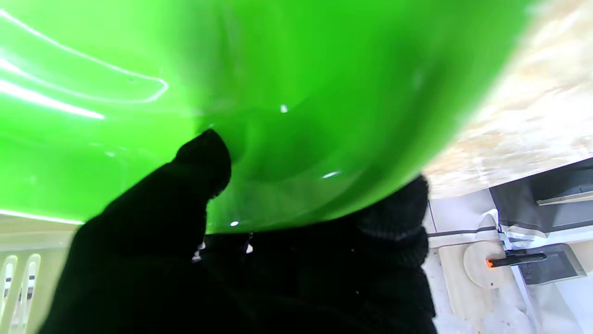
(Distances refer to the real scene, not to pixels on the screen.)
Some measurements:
The distance of the spot at column 573, row 195 from the spot at column 473, row 272 is about 1.06 meters.
Of the spot at column 528, row 223 and the spot at column 55, row 235, the one nearer the lens is the spot at column 55, row 235.
For the spot at column 473, row 272 versus the spot at column 521, row 72, the deeper object is the spot at column 473, row 272.
Seen from the camera, the spot at column 487, row 298 lies further off than the spot at column 15, row 287 by about 0.37 meters.
The spot at column 528, row 223 and the spot at column 487, row 298 are 0.83 meters apart.
The depth of the spot at column 573, row 195 is 1.15 meters.
